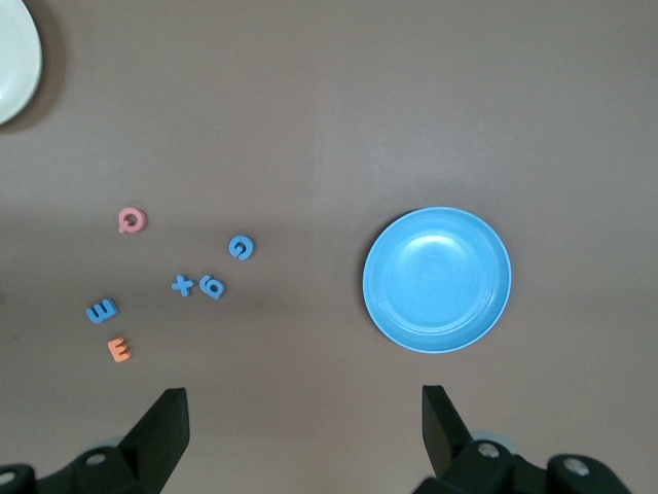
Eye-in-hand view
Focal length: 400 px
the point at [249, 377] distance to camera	57.0 cm
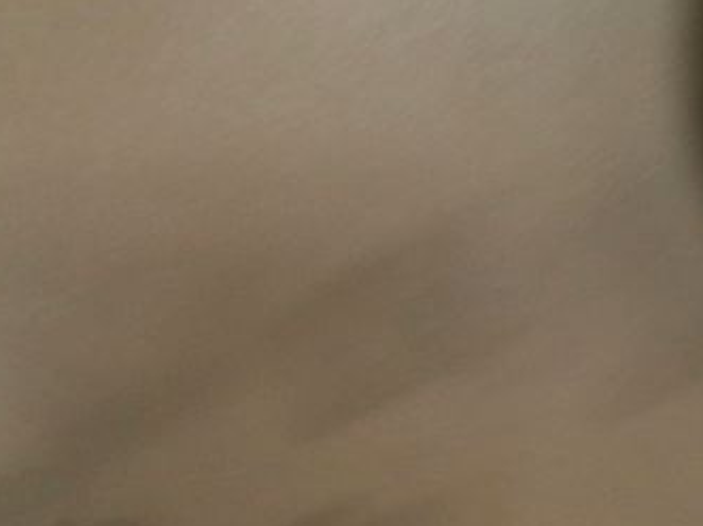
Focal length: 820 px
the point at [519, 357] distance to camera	22.2 cm
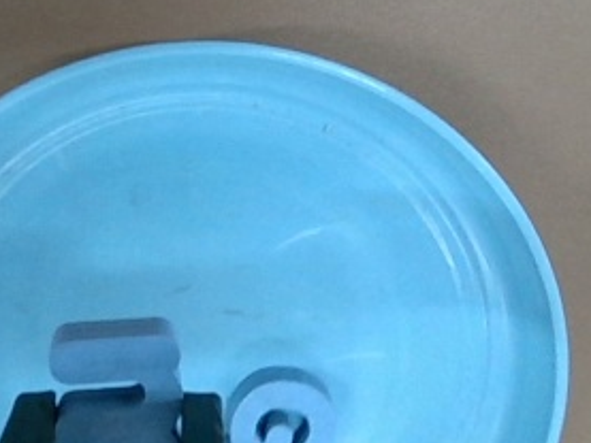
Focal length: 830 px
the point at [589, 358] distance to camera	26.8 cm
